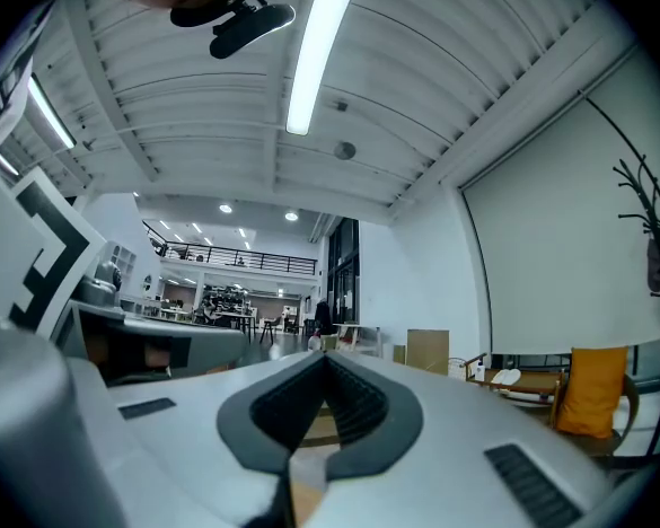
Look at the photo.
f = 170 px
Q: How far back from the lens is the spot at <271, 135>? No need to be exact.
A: 55 inches
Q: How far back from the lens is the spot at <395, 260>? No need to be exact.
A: 104 inches
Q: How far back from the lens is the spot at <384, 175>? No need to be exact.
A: 84 inches
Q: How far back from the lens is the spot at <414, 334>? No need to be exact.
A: 77 inches
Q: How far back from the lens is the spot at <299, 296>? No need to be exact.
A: 226 inches
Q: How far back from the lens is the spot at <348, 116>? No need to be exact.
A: 54 inches
